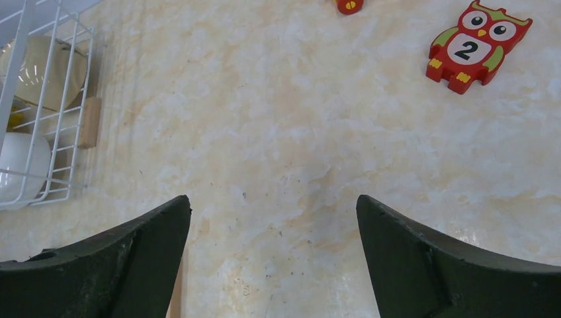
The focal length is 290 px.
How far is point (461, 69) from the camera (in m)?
0.230
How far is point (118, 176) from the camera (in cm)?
37.7
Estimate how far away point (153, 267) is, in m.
0.103
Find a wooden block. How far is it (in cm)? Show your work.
Location: (89, 123)
Opposite edges: (87, 148), (93, 96)
Size in the image = √((93 - 87)² + (148 - 96)²) = 52 px
Real size ≈ 7.9 cm
Depth = focal length · real size / size in the image = 290 · 7.9 / 52 = 44.1 cm
